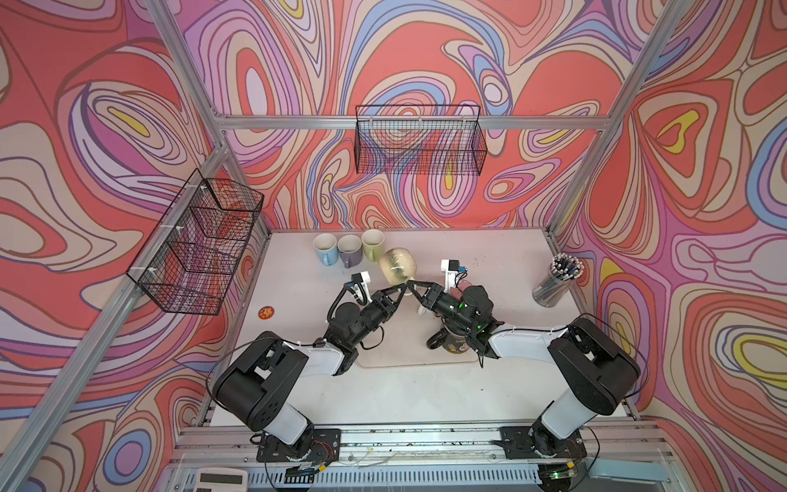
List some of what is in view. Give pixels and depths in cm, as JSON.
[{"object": "purple ceramic mug", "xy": [349, 247], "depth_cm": 110.4}, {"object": "metal cup of pens", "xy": [564, 269], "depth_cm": 87.9}]
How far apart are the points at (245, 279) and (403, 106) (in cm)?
81.9
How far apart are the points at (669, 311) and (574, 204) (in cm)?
52.2
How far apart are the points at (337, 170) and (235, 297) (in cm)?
56.9
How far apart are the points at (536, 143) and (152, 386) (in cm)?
126.4
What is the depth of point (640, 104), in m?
0.824
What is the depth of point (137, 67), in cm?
66.0
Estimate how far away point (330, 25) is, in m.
0.757
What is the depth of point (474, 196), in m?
1.154
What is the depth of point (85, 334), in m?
0.539
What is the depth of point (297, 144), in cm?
98.6
